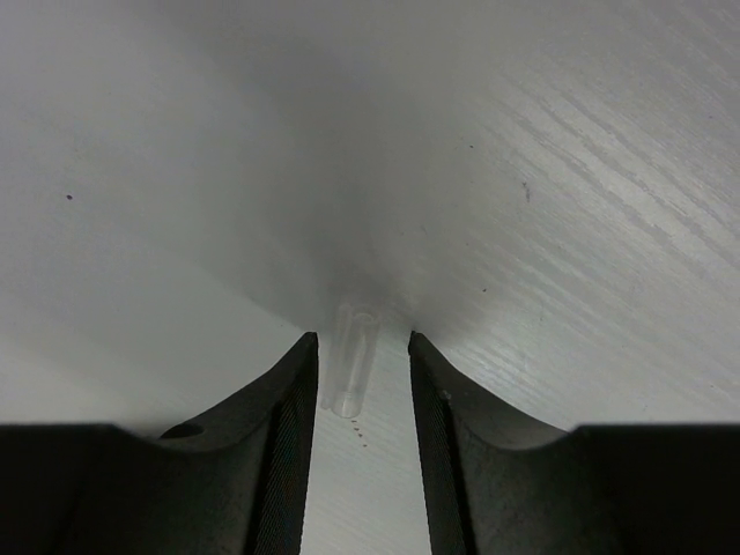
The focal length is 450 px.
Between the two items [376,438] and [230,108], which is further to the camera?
[376,438]

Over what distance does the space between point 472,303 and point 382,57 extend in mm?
77

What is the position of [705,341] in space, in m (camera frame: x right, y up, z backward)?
(0.105, -0.020, -0.139)

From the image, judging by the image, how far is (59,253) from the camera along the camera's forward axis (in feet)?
0.517

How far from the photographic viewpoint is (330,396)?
16.7cm

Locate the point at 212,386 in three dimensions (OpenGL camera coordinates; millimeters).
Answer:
(-60, -42, -173)

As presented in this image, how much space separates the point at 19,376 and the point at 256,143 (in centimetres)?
14.8

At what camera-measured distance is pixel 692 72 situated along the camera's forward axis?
0.111 metres

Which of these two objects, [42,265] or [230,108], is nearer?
[230,108]

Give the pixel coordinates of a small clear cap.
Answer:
[350, 361]

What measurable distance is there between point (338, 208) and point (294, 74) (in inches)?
1.54

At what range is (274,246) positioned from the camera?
145 millimetres

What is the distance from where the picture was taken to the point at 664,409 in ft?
0.497

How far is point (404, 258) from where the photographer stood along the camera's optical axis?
14.1 cm

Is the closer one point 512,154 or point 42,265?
point 512,154

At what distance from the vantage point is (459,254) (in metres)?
0.138

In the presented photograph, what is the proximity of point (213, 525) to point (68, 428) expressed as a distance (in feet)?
0.096

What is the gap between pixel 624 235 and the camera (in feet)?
0.424
